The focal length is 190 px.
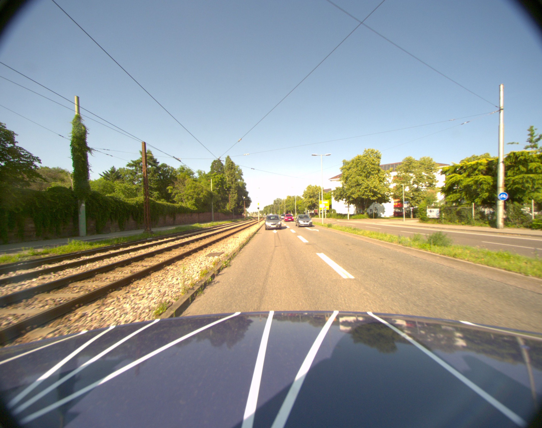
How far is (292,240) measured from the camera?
11749 mm

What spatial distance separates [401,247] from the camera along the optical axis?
788 centimetres

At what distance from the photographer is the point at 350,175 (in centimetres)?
4174

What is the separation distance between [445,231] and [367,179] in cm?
2502

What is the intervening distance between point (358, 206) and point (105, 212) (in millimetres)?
53135

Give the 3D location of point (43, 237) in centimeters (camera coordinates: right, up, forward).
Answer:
(-1453, -139, 1209)

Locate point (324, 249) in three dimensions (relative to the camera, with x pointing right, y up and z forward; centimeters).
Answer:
(234, -148, 857)

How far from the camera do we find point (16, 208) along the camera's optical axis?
10544 millimetres

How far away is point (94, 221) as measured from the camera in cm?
1568

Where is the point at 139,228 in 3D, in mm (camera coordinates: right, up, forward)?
(-14466, -1405, 20841)

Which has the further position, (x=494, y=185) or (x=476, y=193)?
(x=476, y=193)

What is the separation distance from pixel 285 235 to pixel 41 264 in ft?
39.9

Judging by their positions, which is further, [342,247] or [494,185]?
[494,185]

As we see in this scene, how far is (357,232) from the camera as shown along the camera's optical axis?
13.5 metres

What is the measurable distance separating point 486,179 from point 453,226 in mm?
4673

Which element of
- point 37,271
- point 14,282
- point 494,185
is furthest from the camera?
point 494,185

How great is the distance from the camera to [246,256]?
306 inches

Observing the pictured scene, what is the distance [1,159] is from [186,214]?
20.7 meters

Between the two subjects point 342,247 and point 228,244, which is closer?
point 342,247

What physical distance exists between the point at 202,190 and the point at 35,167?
2314 cm

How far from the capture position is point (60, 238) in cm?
1303

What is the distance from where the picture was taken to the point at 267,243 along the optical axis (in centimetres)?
1126

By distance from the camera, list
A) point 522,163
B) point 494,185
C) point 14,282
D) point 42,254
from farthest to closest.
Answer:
point 494,185 > point 522,163 > point 42,254 > point 14,282
